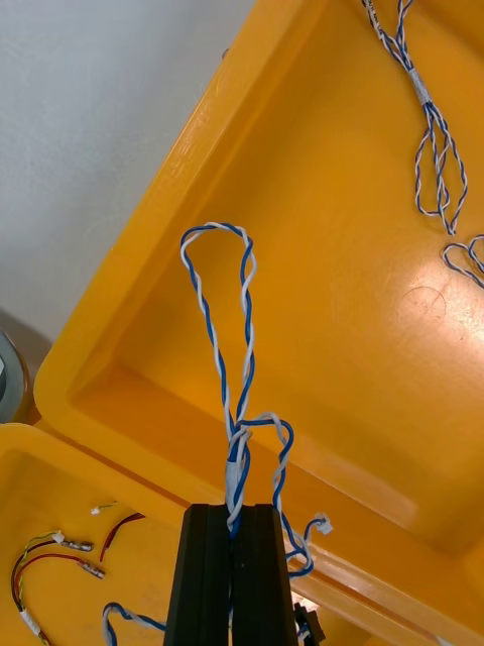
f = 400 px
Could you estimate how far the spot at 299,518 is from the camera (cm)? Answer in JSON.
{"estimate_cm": 23.2}

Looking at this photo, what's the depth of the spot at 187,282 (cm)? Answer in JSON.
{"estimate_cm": 24.6}

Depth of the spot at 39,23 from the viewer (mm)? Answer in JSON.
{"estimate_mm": 214}

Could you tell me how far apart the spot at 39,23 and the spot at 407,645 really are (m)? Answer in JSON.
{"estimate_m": 0.411}

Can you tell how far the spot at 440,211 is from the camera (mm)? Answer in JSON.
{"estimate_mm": 230}

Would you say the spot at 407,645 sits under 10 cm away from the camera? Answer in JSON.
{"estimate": false}

